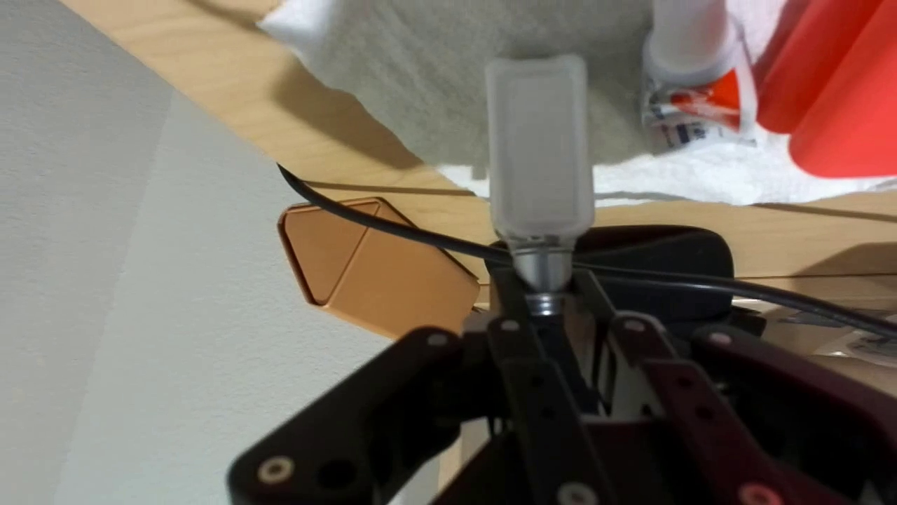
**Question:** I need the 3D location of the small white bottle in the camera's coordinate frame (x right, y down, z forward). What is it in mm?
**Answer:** (27, -33, 159)

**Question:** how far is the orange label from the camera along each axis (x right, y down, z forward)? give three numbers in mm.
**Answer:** (78, -46, 146)

